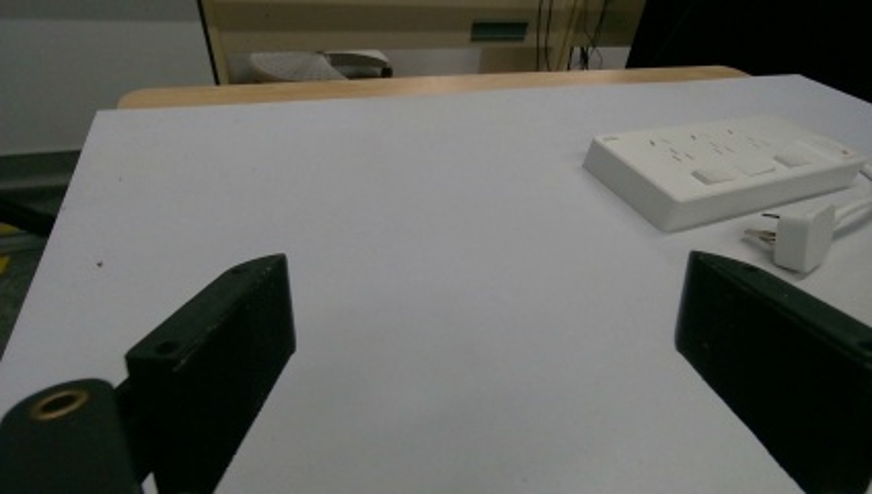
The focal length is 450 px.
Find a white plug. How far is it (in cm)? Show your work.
Position in the image: (803, 235)
Edge pixels: (790, 215), (799, 270)
Size in the image = sqrt((799 - 790)**2 + (270 - 215)**2) = 56 px
True size ~ 3.4 cm
Depth = focal length * true size / size in the image = 450 * 3.4 / 56 = 27.3 cm
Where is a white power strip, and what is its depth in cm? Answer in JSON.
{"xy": [727, 167], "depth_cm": 31.4}
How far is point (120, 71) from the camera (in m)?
1.17
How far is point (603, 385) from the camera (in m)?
0.20
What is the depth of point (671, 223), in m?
0.29
